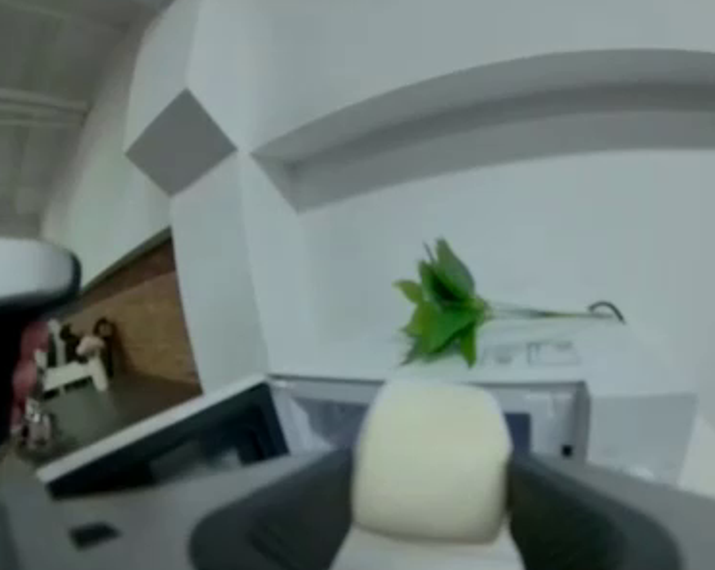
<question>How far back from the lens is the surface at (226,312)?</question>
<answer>approximately 83.1 centimeters</answer>
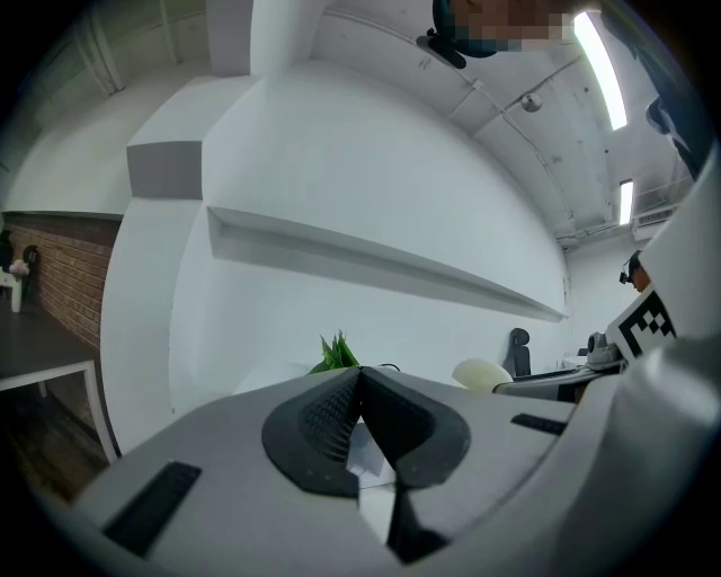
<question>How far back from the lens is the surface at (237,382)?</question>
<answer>approximately 54.9 centimeters</answer>
